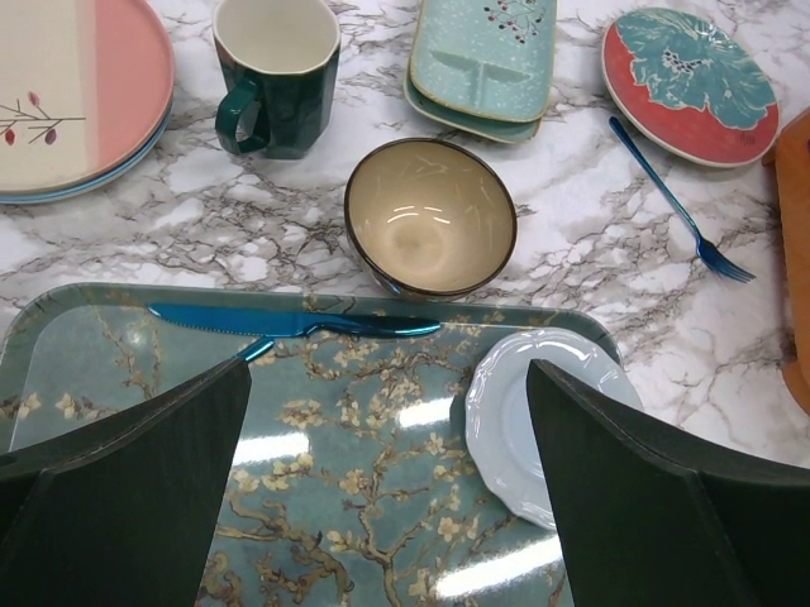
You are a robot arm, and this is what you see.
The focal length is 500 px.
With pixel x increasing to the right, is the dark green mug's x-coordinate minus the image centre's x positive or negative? negative
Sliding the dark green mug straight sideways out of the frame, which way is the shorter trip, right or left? left
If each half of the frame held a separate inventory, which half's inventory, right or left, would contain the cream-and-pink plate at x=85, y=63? left
